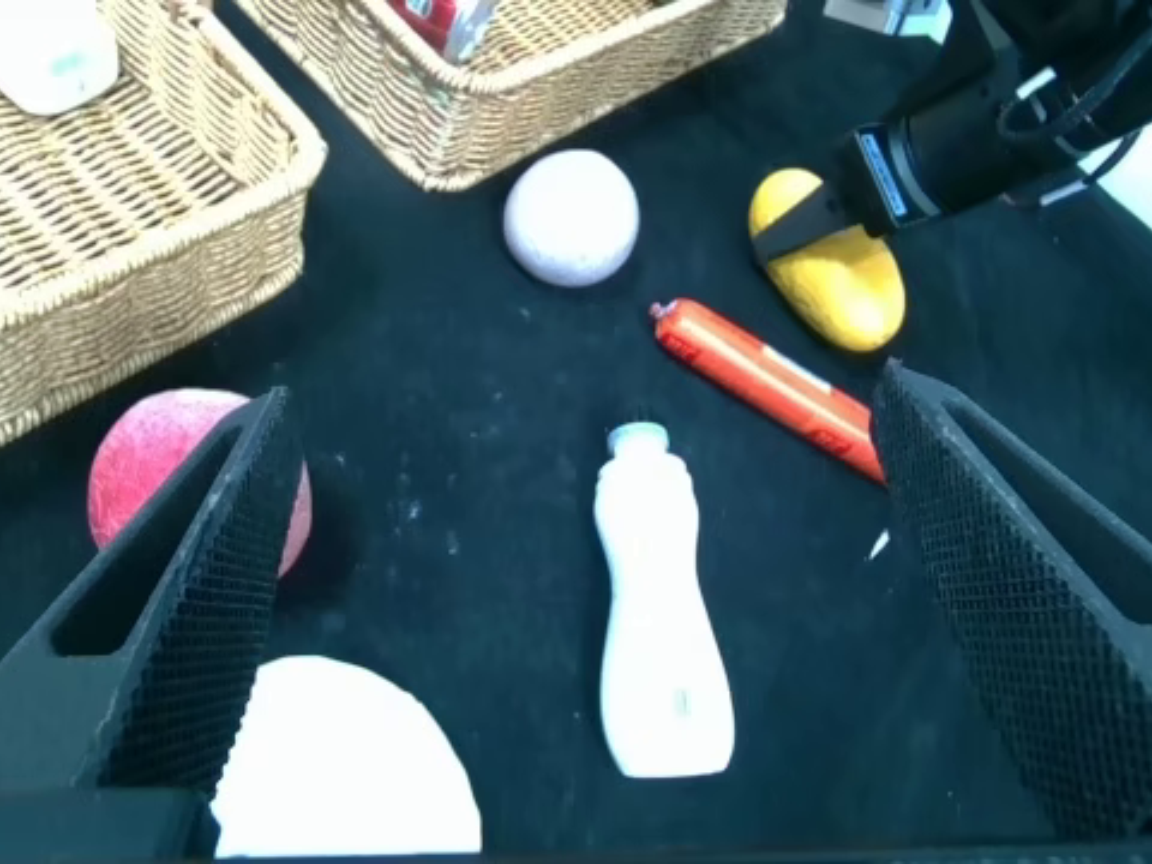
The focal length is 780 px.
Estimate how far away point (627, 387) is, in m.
0.373
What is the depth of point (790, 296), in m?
0.428
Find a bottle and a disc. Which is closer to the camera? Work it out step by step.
Bottle: at (658, 610), depth ≈ 28.7 cm
Disc: at (346, 769), depth ≈ 22.9 cm
Comparison: 22.9 < 28.7
Closer to the camera: disc
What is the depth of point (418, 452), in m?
0.319
